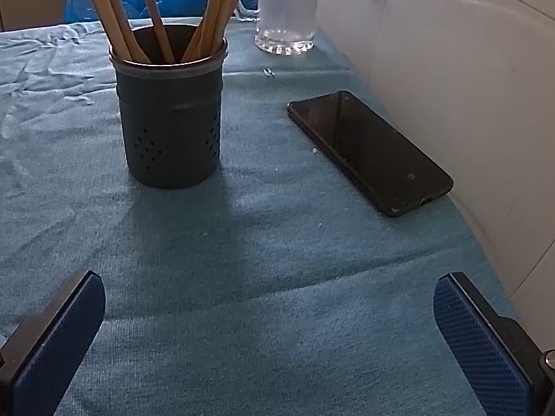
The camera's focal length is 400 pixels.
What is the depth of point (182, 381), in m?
0.177
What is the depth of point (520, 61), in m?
0.344
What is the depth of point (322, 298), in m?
0.226
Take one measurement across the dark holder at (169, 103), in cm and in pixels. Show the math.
Physical size ≈ 7.0 cm
Edge pixels: (119, 105), (220, 112)
Size in pixels = sqrt((220 - 119)^2 + (112 - 105)^2) = 101 px
